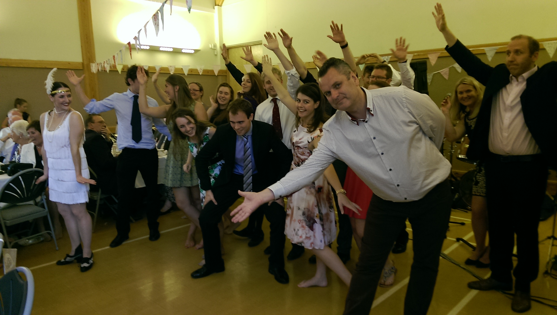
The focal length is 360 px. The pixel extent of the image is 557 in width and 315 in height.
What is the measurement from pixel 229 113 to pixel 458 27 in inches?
201

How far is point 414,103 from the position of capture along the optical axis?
1.82 meters

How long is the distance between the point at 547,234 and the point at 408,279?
6.87 ft

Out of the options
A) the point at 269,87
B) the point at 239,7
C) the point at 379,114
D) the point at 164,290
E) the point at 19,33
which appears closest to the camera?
the point at 379,114

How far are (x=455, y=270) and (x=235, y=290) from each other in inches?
73.4

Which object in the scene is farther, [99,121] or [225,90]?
[99,121]

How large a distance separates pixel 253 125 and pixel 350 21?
549 centimetres

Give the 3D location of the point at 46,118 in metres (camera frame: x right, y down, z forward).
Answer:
(-2.03, -0.34, 3.20)

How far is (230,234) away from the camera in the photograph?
4.14 m

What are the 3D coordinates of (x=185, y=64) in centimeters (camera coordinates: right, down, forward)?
(-255, -256, 1002)

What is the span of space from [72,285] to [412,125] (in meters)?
2.90

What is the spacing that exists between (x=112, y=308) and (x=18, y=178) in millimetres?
1736

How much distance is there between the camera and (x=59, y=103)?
10.2ft

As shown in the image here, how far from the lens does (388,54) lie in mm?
6957

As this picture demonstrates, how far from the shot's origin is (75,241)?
11.0 feet

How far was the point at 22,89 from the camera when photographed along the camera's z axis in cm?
761

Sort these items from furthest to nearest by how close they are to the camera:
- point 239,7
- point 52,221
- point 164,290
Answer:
point 239,7, point 52,221, point 164,290

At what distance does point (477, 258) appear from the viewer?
10.7ft

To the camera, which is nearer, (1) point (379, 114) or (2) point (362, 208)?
(1) point (379, 114)

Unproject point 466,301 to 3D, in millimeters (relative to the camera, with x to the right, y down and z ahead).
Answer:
(1356, 1034, 2625)

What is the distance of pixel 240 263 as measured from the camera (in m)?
3.38

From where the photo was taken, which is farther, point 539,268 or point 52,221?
point 52,221

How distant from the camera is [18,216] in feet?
11.5
